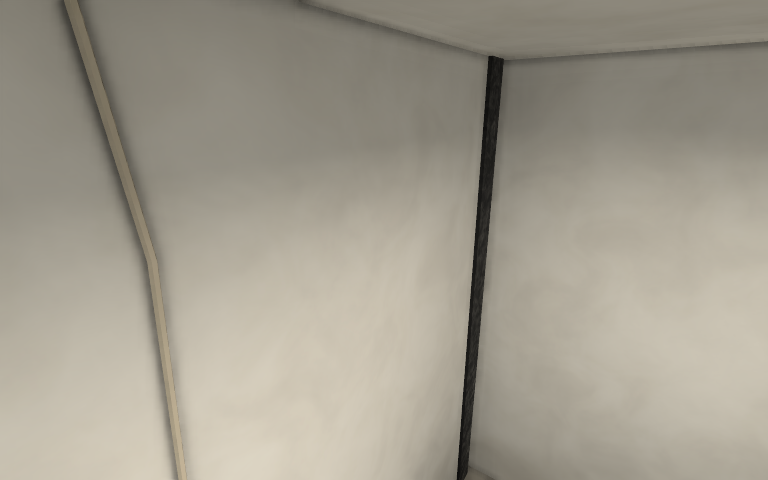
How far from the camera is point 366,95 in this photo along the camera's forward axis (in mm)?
1041

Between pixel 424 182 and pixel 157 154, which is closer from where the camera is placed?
pixel 157 154

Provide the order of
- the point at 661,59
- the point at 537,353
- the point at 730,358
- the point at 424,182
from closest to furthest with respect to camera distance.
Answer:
the point at 424,182 → the point at 661,59 → the point at 730,358 → the point at 537,353

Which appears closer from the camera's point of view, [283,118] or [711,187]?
[283,118]

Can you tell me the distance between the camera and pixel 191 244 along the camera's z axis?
0.699 meters

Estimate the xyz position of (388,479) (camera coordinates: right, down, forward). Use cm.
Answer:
(1.9, 103.3, 163.2)

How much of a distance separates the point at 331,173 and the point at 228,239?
0.329 metres

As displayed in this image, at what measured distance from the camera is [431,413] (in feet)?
6.333

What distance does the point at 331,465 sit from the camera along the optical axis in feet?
4.046

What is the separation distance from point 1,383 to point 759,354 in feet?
8.000

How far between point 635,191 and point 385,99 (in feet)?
4.287

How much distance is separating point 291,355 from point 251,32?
74.1cm

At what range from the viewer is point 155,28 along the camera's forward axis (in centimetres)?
58.7

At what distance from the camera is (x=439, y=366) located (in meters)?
1.904

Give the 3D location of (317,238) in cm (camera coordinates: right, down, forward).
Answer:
(-17.2, -0.4, 98.1)

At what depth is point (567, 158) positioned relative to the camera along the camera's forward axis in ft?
6.043

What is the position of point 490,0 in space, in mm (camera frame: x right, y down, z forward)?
(226, -509, 804)

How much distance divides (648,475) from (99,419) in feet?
8.459

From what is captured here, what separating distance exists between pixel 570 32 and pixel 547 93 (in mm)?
677

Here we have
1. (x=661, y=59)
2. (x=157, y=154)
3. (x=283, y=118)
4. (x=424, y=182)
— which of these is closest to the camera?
(x=157, y=154)

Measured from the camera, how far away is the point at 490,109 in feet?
5.881

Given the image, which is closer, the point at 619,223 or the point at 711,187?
the point at 711,187

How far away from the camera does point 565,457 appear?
7.575 feet
